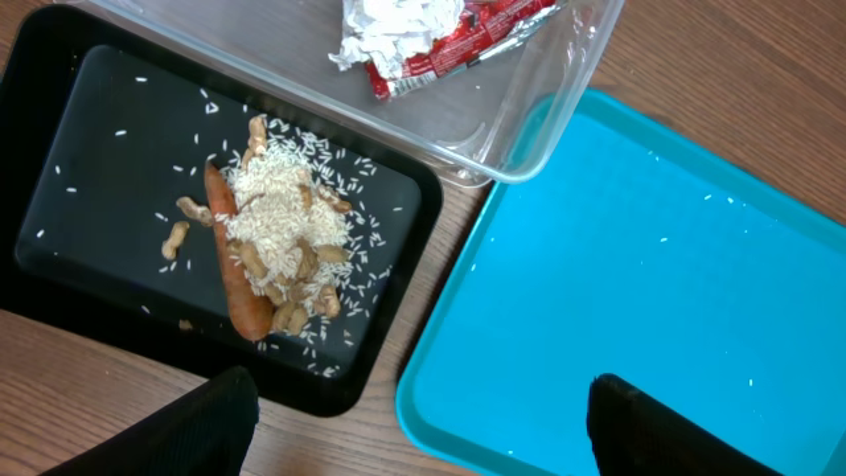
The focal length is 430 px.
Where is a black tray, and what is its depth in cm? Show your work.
Position in the image: (74, 98)
Edge pixels: (129, 350), (245, 84)
Apparent size = sqrt((245 - 129)^2 + (350 - 84)^2) = 290 px
Physical size ≈ 19.8 cm
Distance = focal length * physical size / apparent size = 430 * 19.8 / 290 = 29.4 cm
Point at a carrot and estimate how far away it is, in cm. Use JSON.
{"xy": [251, 308], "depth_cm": 29.2}
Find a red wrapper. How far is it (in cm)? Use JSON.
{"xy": [489, 20], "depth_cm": 28.4}
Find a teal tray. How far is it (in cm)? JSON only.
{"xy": [648, 271], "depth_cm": 34.8}
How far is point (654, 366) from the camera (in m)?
0.359
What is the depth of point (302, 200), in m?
0.300
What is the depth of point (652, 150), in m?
0.336
